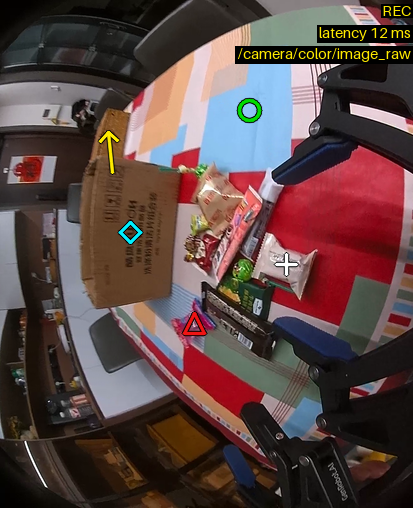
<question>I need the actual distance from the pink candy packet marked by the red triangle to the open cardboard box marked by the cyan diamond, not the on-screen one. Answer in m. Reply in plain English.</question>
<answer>The distance is about 0.17 m.</answer>
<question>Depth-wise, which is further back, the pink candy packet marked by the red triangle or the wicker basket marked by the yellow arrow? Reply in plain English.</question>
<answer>The wicker basket, by depth.</answer>
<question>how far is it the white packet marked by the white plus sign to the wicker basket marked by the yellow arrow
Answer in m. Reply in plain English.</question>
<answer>Close to 0.67 m.</answer>
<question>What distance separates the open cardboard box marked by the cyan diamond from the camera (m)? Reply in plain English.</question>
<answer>It's roughly 0.27 m from the lens.</answer>
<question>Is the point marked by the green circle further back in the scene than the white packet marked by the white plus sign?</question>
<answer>yes</answer>
